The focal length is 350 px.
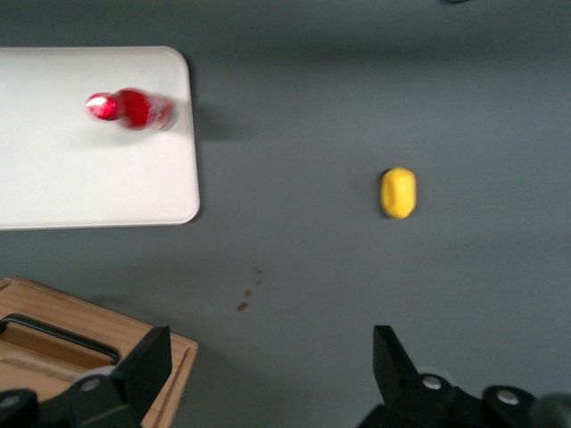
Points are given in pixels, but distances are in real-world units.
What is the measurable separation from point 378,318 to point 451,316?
0.463 ft

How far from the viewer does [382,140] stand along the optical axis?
555 millimetres

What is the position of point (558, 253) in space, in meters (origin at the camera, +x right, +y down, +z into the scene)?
(0.491, 0.072, 0.623)

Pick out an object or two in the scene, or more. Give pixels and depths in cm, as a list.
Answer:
- bottle (132,109): 39.6 cm
- pale tray (90,187): 54.8 cm

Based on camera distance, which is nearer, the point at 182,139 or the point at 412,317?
the point at 182,139

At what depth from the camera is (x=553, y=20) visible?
524 millimetres

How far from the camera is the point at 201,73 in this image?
516 millimetres

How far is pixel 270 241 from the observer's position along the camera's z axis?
1.931 ft

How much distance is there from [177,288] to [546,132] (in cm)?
67.8

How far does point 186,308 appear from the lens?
613 millimetres

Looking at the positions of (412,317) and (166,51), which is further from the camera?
(412,317)

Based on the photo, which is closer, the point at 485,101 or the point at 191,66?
the point at 191,66

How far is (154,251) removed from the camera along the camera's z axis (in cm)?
58.3

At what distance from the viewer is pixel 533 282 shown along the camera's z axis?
635 millimetres

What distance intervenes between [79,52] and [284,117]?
1.029 ft

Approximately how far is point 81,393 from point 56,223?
1.876 ft

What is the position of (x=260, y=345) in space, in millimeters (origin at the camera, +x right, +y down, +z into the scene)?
(-54, 245, 639)

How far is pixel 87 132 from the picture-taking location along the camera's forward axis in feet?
1.730
